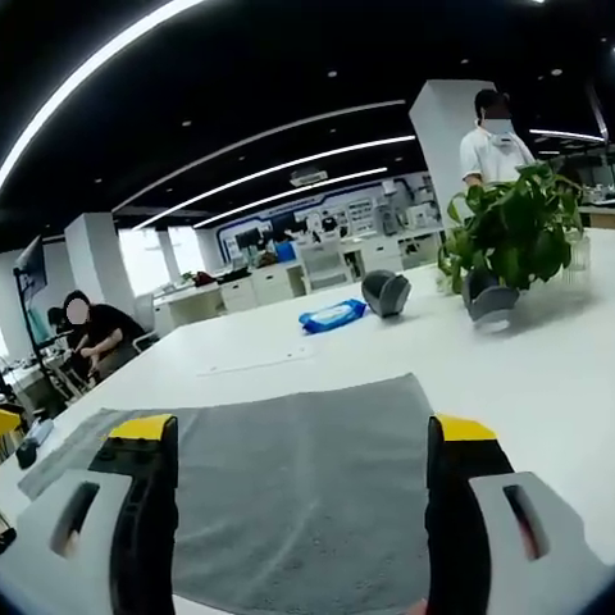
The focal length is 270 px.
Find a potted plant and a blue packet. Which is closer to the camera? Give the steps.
Potted plant: pixel (513, 244), depth ≈ 37.3 cm
Blue packet: pixel (345, 313), depth ≈ 70.5 cm
Comparison: 37.3 < 70.5
Closer: potted plant
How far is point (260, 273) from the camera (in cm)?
298.3
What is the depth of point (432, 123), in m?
2.80
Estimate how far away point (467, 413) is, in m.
0.26
